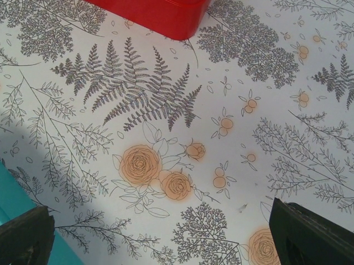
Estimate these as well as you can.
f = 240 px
With respect to the gripper tips, the lateral displacement of the red box seen at [159, 16] is 10 mm left.
The forward distance from the fingertips along the tool axis to the red box seen at [159, 16] is 197 mm.
For the fingers to line up with the floral table cover seen at [258, 137], the hand should shift 95 mm right.
The range from the camera to the floral table cover seen at [258, 137] is 248 mm.
